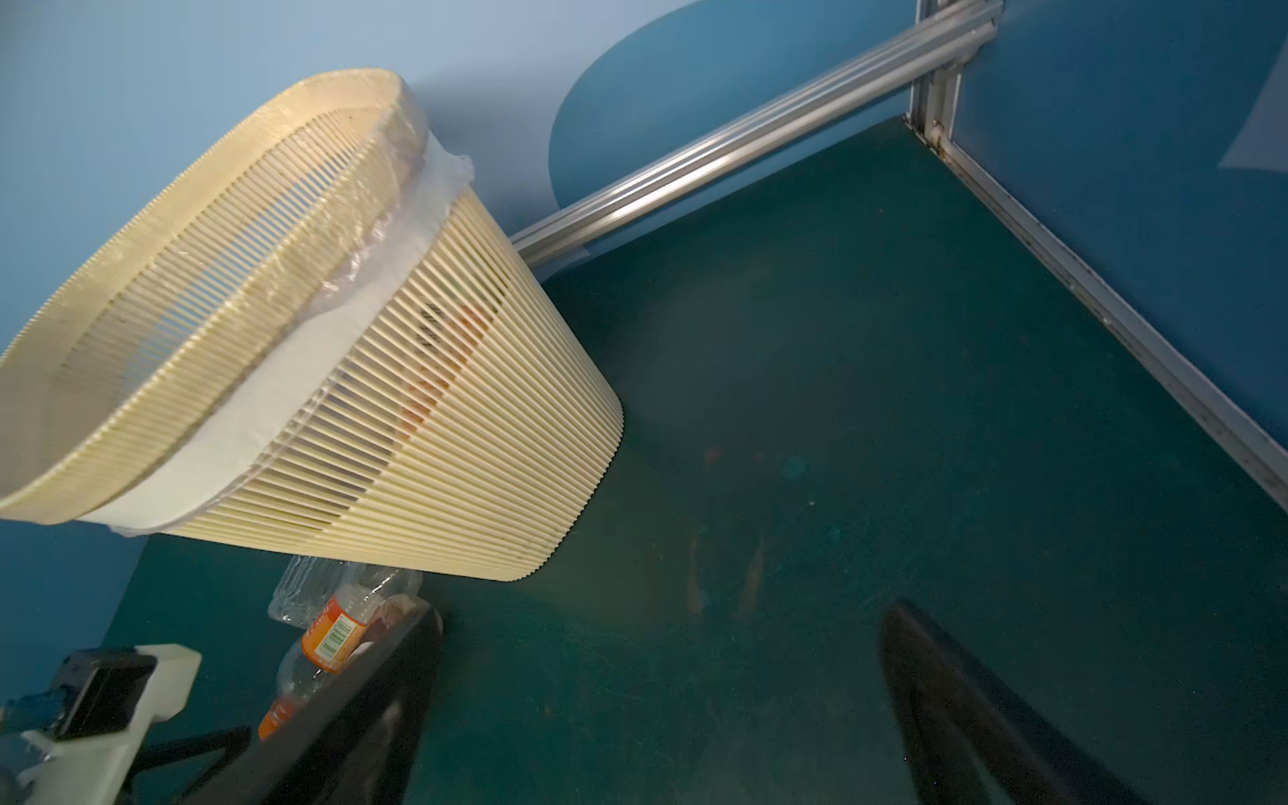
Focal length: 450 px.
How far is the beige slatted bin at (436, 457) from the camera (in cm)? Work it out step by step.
Real span ≈ 25.8 cm
Opposite edges: (291, 552), (351, 70)
Span in the image = sqrt((351 - 291)^2 + (552 - 70)^2) = 486 px
Distance = focal length * real span / span in the image = 450 * 25.8 / 486 = 23.9 cm
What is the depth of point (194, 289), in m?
0.32
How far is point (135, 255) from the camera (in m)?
0.30
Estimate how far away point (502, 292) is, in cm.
27.0
